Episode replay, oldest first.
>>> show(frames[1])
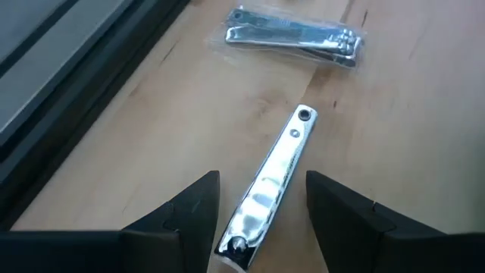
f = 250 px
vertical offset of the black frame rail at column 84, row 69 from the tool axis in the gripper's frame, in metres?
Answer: A correction of 0.046 m up.
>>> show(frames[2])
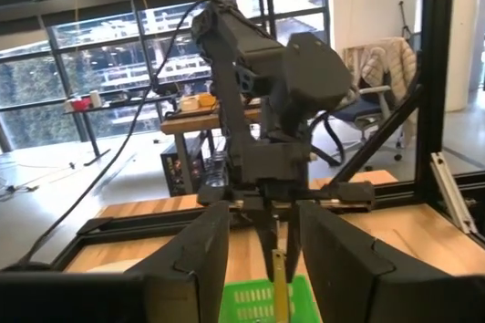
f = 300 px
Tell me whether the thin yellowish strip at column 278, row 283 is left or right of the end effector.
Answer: Right, I think.
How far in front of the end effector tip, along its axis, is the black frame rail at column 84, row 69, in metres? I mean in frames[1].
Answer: It's 0.030 m.
